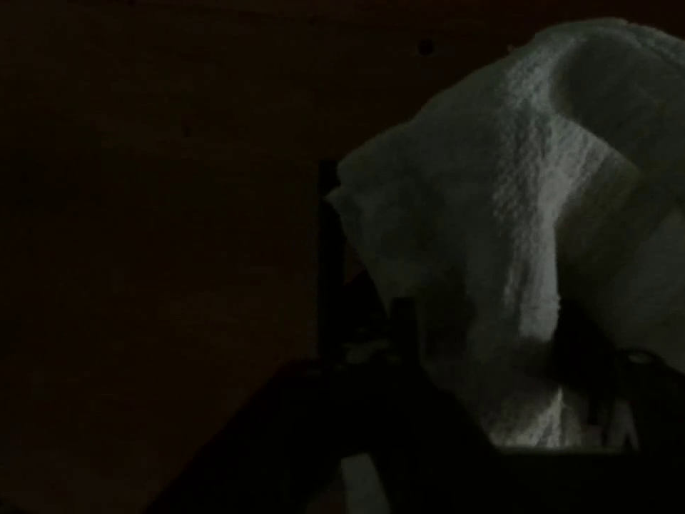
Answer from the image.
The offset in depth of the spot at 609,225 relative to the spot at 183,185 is -0.220 m.
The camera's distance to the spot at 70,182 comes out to 0.405 m.
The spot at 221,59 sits 0.334 m from the camera.
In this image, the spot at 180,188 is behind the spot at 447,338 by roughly 0.220 m.
